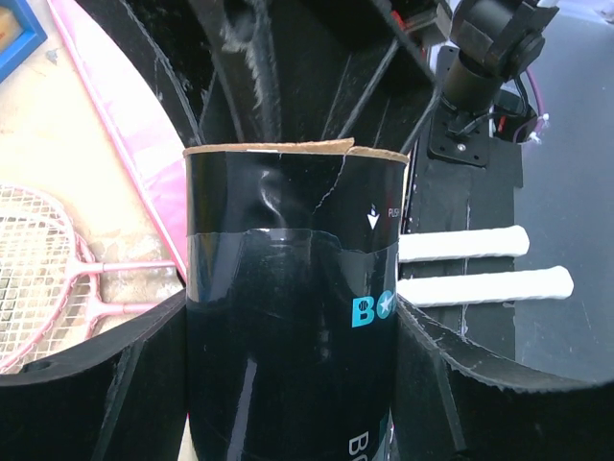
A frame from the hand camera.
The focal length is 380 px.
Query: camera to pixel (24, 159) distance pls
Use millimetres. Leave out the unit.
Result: 382
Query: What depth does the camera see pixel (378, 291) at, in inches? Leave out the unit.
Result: 4.0
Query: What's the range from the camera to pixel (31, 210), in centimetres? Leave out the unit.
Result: 34.5
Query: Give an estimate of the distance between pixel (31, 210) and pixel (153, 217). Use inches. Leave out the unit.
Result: 4.9
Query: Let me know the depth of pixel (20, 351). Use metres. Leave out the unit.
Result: 0.280
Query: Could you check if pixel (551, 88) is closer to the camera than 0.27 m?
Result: Nope
